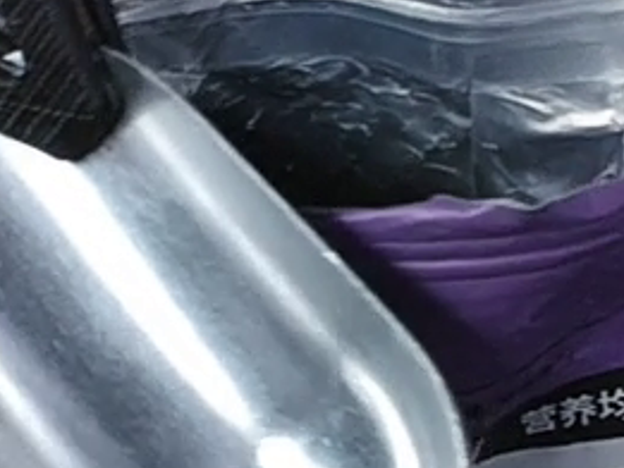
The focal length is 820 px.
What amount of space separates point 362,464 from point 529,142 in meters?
0.12

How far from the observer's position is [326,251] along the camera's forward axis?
109 millimetres

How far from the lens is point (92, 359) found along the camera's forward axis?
117 millimetres

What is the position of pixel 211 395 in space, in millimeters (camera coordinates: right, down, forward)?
(-14, 22, 113)

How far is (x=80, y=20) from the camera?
124mm

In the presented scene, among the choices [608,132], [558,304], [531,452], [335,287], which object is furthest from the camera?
[608,132]

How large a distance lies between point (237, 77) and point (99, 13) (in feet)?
0.25

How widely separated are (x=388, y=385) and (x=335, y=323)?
0.01 metres

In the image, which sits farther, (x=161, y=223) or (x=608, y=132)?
(x=608, y=132)

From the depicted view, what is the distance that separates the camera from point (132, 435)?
4.40 inches

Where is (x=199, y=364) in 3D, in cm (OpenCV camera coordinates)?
(-1.6, 1.8, 11.5)

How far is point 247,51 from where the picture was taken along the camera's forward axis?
0.657 feet

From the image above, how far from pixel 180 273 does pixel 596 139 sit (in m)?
0.12

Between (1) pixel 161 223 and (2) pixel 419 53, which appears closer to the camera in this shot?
(1) pixel 161 223

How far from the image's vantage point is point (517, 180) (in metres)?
0.21

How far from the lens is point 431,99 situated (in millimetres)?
202

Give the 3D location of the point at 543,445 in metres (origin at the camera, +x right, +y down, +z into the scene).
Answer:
(0.051, 0.047, 0.172)

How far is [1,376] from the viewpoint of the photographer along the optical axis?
0.11 meters

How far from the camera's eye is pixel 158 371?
11.6 centimetres

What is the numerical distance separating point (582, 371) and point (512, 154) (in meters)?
0.07

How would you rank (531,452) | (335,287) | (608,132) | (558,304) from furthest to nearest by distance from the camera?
(608,132)
(531,452)
(558,304)
(335,287)
